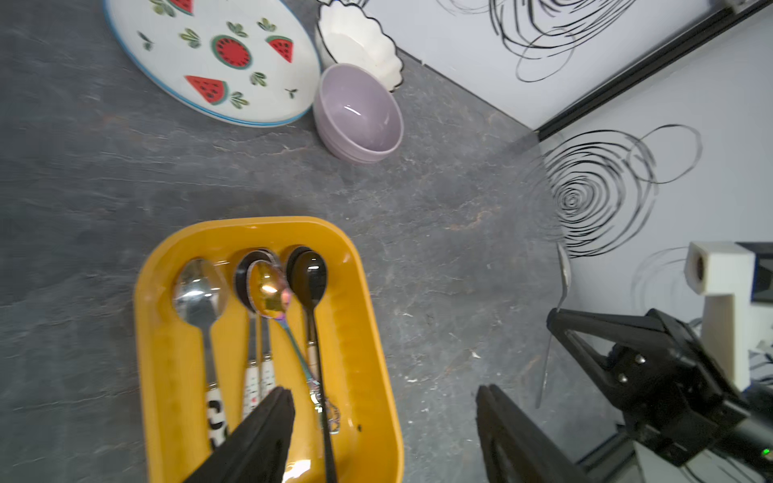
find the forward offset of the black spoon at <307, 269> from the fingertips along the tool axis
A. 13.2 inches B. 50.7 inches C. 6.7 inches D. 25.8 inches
C. 6.7 inches
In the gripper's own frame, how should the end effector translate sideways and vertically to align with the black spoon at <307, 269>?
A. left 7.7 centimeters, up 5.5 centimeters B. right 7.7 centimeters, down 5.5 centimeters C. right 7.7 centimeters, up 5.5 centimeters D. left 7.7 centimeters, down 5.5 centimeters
D. left 7.7 centimeters, down 5.5 centimeters
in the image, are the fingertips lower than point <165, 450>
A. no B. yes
A. no
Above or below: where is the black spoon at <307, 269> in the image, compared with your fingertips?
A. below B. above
B. above
